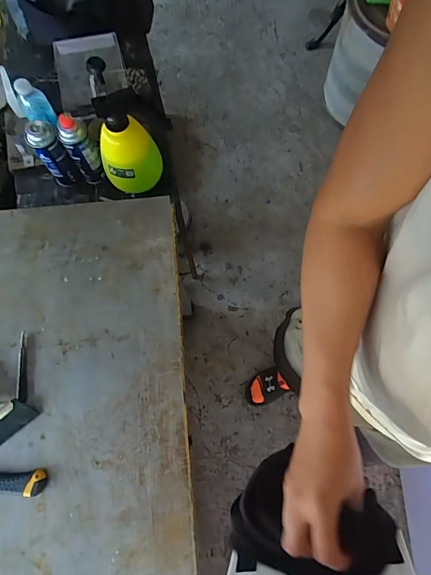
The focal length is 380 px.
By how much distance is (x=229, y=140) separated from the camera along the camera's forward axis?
173.5 cm

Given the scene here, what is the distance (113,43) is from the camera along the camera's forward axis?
3.403 ft

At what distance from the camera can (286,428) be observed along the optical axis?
1.371 metres

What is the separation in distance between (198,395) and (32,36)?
122.3 cm

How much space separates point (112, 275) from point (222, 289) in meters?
0.813

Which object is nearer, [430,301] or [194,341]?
[430,301]

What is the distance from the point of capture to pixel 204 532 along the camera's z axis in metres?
1.261

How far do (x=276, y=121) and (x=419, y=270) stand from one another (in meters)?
1.639

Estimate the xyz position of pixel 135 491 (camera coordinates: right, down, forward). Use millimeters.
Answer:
(-138, 355, 648)

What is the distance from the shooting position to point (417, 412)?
393 millimetres

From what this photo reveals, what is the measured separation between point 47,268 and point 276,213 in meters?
1.104

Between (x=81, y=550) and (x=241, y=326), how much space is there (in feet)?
3.160

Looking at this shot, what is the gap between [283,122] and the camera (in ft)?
5.792

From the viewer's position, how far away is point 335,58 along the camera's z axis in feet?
5.057

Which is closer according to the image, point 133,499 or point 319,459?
point 319,459

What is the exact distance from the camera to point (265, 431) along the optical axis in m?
1.369

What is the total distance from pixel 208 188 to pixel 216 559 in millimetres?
1399

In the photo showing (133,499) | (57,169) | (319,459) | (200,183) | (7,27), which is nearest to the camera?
(319,459)

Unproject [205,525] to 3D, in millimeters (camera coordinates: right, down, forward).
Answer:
(-33, 820, 1262)

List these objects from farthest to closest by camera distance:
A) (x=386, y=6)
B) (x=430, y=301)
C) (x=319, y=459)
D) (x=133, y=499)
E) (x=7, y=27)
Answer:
(x=386, y=6), (x=7, y=27), (x=133, y=499), (x=319, y=459), (x=430, y=301)

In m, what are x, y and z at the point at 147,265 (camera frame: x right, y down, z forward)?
(-0.132, -0.041, 0.758)

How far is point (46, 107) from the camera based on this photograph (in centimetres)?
90.2
